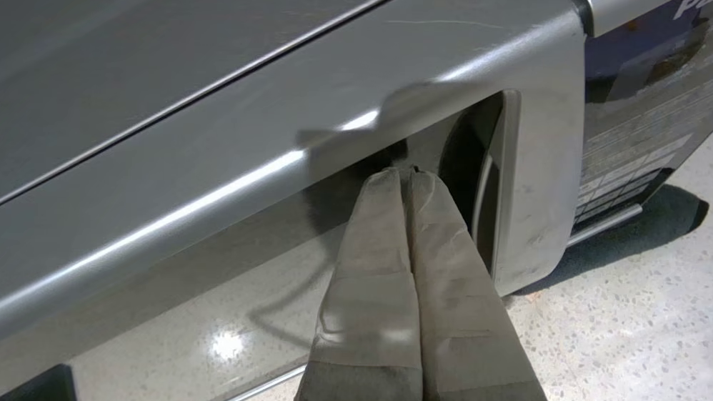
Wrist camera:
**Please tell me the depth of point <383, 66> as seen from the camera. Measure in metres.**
0.101

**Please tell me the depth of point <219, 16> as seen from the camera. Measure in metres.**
0.109

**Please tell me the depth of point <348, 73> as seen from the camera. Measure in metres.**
0.102

